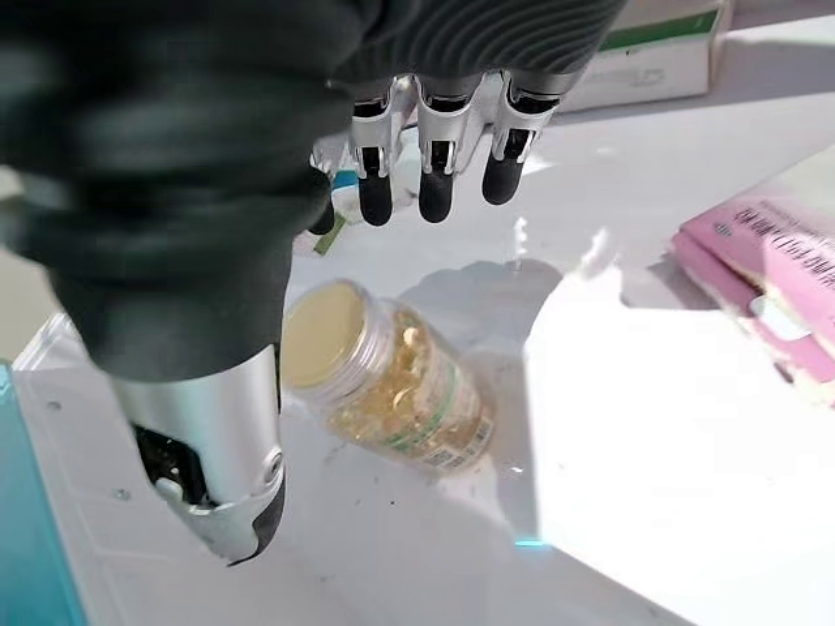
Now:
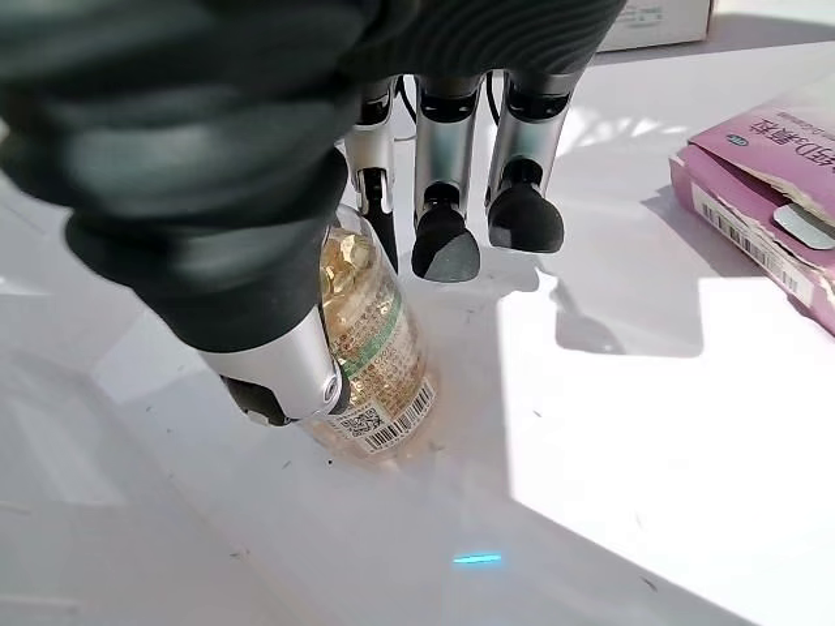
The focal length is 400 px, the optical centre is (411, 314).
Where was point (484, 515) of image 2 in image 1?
[520, 551]
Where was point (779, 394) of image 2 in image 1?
[760, 455]
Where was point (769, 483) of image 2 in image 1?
[747, 532]
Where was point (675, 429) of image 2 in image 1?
[672, 483]
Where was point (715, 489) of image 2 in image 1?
[704, 536]
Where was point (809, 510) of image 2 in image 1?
[778, 556]
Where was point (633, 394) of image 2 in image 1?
[638, 451]
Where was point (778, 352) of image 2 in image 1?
[760, 417]
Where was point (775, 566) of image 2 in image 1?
[749, 600]
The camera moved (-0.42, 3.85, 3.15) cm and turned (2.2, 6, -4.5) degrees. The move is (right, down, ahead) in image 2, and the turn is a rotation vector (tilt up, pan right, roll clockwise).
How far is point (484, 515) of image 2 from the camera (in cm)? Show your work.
Same point in image 1: (520, 551)
Lens distortion: small
Without the rotation = (520, 551) rotated by (-2.2, -6, 4.5) degrees = (459, 573)
Parallax in y = 573 - 515 = 58 px
Pixels from centre = 573 - 314 = 259 px
Depth = (focal length × move down - pixels from centre × move ahead) / parallax = (400 × 3.85 - 259 × 3.15) / 58 = (1540 - 815.85) / 58 = 724.15 / 58 = 12.5 cm
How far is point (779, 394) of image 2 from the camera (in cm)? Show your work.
Same point in image 1: (760, 455)
Lens distortion: small
Without the rotation = (760, 455) rotated by (-2.2, -6, 4.5) degrees = (685, 484)
Parallax in x = 685 - 779 = -94 px
Pixels from centre = 685 - 411 = 274 px
Depth = (focal length × move right - pixels from centre × move ahead) / parallax = (400 × (-0.42) - 274 × 3.15) / (-94) = (-168 - 863.1) / (-94) = -1031.1 / (-94) = 11.0 cm
